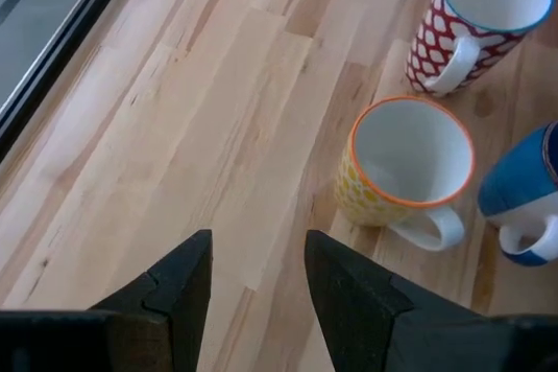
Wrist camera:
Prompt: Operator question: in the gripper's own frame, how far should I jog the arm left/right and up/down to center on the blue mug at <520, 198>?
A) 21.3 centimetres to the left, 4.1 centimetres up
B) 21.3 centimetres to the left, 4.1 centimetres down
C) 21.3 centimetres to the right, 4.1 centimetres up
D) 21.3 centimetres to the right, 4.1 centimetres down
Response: D

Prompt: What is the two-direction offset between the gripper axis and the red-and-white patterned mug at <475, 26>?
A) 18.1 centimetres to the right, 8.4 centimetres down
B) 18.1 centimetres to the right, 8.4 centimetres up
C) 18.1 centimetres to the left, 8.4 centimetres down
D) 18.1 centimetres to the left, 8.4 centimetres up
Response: B

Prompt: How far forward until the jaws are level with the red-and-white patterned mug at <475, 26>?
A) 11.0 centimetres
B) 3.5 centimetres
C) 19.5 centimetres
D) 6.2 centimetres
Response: C

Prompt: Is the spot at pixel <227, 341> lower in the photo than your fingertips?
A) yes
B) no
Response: A

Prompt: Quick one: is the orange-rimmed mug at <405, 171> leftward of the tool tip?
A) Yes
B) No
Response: B

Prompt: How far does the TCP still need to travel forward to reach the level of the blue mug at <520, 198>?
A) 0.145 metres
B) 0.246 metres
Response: A

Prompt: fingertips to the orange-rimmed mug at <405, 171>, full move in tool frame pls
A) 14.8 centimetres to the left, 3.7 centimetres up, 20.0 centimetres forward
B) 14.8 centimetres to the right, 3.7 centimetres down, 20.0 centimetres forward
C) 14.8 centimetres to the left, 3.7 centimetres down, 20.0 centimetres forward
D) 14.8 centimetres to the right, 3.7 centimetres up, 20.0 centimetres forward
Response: B

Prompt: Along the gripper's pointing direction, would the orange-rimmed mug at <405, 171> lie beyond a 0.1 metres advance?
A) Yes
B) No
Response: A

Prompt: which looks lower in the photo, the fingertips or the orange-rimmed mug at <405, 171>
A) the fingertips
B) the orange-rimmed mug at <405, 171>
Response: A

